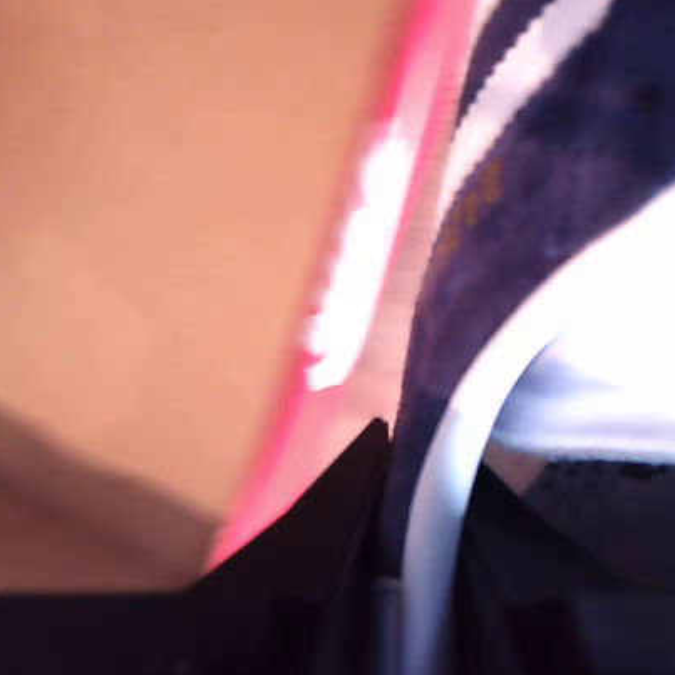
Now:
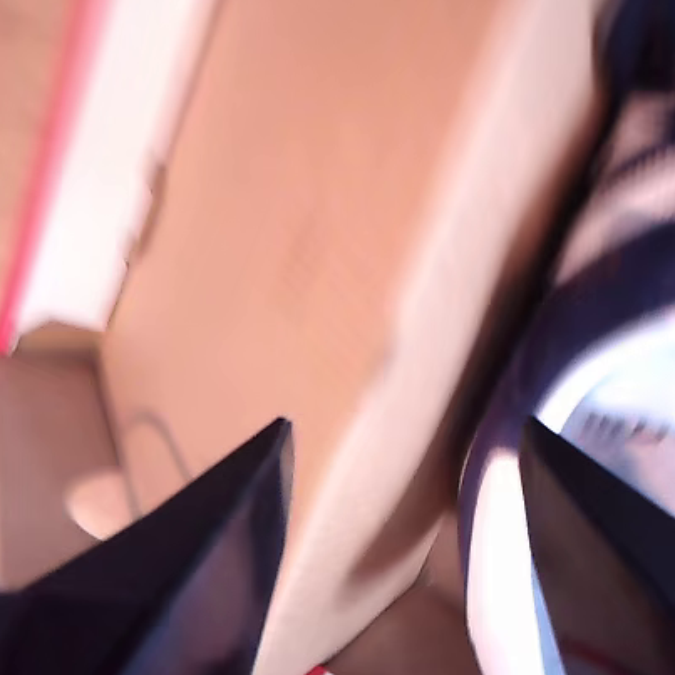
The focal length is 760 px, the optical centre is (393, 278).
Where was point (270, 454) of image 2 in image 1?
on the gripper
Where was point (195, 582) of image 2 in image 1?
on the gripper
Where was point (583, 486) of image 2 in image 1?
on the gripper
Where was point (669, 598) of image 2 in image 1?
on the gripper
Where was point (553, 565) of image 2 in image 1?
on the gripper
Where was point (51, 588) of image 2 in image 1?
on the gripper
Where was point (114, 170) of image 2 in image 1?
out of view
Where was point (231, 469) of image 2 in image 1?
on the gripper
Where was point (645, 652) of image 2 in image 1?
on the gripper
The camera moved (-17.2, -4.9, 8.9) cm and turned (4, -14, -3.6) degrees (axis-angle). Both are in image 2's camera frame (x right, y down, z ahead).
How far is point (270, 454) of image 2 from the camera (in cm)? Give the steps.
Match in image 1: it moves with the camera, so can't triangulate
Estimated depth ≈ 11.4 cm
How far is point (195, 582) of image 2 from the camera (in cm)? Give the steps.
Match in image 1: it moves with the camera, so can't triangulate
Estimated depth ≈ 8.6 cm
